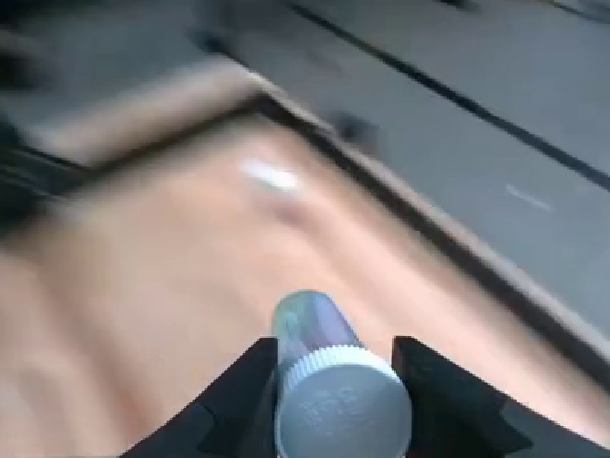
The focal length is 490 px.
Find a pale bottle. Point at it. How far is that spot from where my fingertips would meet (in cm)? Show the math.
Where the fingertips would meet: at (344, 357), depth ≈ 10.9 cm
Pale bottle: at (333, 399), depth ≈ 8.3 cm
Ahead = object depth − fingertip depth = 8.3 − 10.9 = -2.6 cm
Right of the fingertips ≈ -0.4 cm
Down from the fingertips ≈ 0.3 cm
Total distance = √(ahead² + right² + down²) = √((-2.6)² + (-0.4)² + 0.3²) = 2.6 cm
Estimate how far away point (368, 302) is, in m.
0.48
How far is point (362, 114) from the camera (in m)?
2.21
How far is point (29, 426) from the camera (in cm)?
42.5
